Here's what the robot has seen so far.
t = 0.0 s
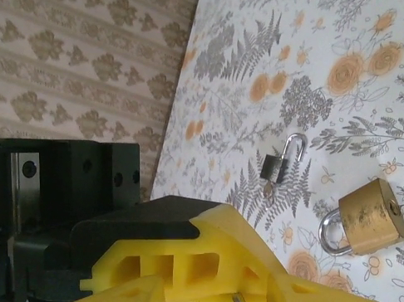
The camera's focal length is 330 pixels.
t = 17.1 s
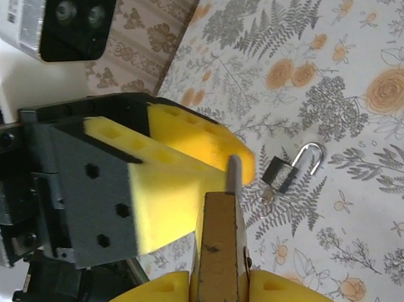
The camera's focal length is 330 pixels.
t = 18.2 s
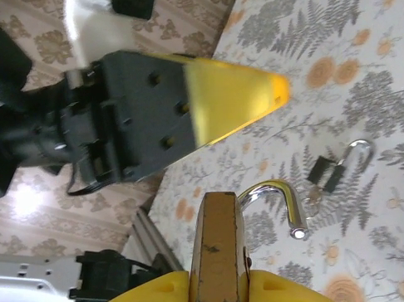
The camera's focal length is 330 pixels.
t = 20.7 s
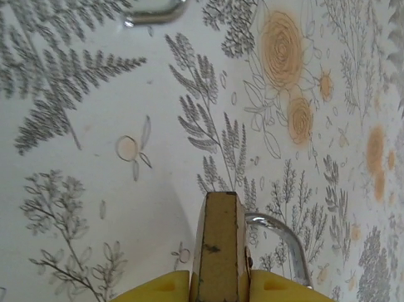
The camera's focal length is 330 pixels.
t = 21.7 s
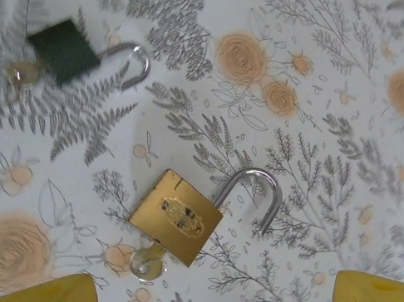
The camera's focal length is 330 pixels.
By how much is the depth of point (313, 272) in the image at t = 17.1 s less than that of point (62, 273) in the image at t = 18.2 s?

150 mm

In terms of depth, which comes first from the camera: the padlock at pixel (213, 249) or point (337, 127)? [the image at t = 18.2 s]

the padlock at pixel (213, 249)

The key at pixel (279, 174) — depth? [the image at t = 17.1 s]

~314 mm

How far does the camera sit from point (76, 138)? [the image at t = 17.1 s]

~114 mm

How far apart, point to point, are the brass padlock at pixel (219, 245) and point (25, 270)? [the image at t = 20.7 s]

~55 mm

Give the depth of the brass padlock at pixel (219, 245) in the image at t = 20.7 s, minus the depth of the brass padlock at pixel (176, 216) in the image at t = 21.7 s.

-109 mm

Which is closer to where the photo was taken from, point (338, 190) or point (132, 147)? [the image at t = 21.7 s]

point (132, 147)

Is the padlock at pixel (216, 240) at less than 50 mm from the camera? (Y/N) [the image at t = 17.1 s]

N

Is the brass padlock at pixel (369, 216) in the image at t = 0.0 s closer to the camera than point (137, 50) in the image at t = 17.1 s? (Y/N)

Y

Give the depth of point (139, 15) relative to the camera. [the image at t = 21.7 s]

~221 mm

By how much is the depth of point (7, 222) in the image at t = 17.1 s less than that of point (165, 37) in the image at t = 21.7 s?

97 mm

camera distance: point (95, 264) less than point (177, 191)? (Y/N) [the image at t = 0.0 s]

Y

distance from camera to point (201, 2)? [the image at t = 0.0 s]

~775 mm

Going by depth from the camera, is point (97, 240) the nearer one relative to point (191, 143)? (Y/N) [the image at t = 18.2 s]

N

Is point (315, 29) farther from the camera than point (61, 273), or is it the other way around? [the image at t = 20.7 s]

point (315, 29)

